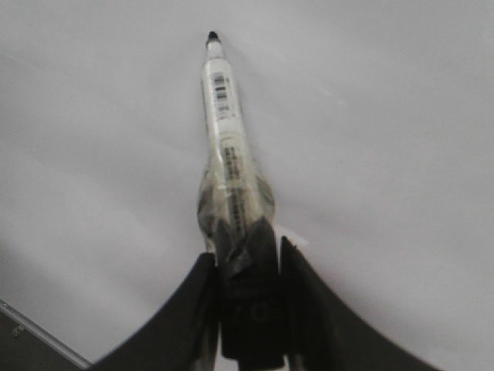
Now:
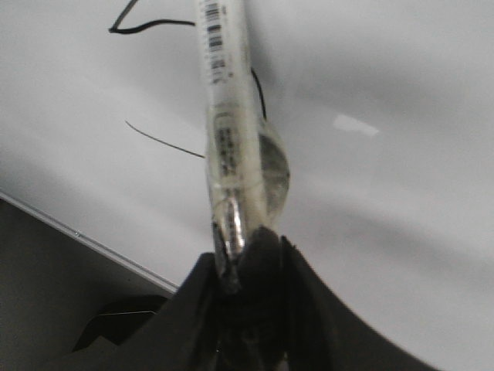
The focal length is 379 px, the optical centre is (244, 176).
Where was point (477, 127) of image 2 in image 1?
[321, 234]
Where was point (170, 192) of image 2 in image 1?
[112, 267]
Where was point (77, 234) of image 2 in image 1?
[5, 305]
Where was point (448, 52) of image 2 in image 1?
[302, 189]
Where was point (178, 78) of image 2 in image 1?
[139, 178]
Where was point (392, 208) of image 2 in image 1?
hidden
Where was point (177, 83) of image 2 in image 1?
[137, 182]
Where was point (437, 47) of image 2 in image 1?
[296, 185]
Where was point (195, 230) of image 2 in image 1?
[126, 304]
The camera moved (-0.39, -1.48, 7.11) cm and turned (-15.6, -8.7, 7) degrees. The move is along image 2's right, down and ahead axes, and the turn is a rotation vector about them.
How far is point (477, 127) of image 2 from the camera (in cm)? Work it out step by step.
Match in image 1: (321, 234)
Lens distortion: small
Without the rotation = (321, 234) rotated by (15.6, 8.7, -7) degrees = (384, 117)
Parallax in x = 384 − 477 = -93 px
Pixels from centre = 384 − 244 = 140 px
Depth = (focal length × move right − pixels from centre × move ahead) ÷ parallax = (379 × (-0.39) − 140 × 7.11) ÷ (-93) = (-147.81 − 995.4) ÷ (-93) = -1143.21 ÷ (-93) = 12.3 cm
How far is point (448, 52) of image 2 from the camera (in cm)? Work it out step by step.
Match in image 1: (302, 189)
Lens distortion: small
Without the rotation = (302, 189) rotated by (15.6, 8.7, -7) degrees = (360, 71)
Parallax in x = 360 − 448 = -88 px
Pixels from centre = 360 − 244 = 116 px
Depth = (focal length × move right − pixels from centre × move ahead) ÷ parallax = (379 × (-0.39) − 116 × 7.11) ÷ (-88) = (-147.81 − 824.76) ÷ (-88) = -972.57 ÷ (-88) = 11.1 cm
